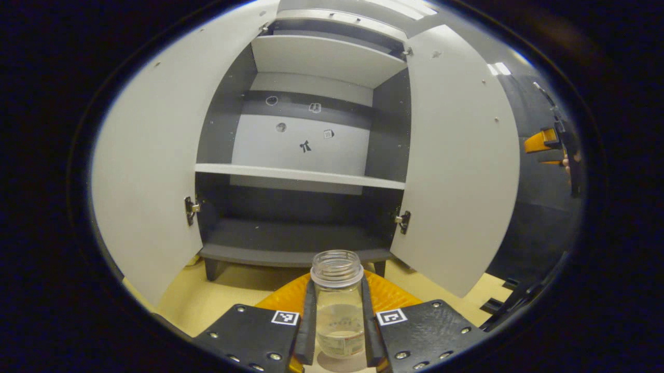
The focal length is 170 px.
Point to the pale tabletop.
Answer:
(207, 300)

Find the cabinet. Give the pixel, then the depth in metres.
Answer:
(301, 155), 0.590 metres

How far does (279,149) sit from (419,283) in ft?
2.335

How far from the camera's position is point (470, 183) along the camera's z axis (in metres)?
0.218

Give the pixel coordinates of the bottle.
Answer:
(338, 305)

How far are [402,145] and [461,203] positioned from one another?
0.849 ft

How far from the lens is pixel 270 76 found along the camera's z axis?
49.1 centimetres

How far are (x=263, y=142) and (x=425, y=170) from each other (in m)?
0.527

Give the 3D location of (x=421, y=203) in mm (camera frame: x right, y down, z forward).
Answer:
(204, 37, 337)

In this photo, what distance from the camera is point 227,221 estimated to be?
17.72 inches

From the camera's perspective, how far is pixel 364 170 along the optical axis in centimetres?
66.1

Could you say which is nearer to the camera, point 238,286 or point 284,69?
point 238,286

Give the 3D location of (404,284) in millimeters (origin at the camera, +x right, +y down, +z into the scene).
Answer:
(224, 333, 397)

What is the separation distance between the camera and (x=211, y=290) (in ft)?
0.846

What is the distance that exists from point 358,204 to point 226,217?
1.591ft

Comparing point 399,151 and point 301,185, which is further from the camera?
point 301,185

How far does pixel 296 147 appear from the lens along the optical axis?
579mm

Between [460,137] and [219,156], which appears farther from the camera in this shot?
[219,156]

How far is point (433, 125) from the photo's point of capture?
0.298 meters

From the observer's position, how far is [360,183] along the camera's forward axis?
353mm
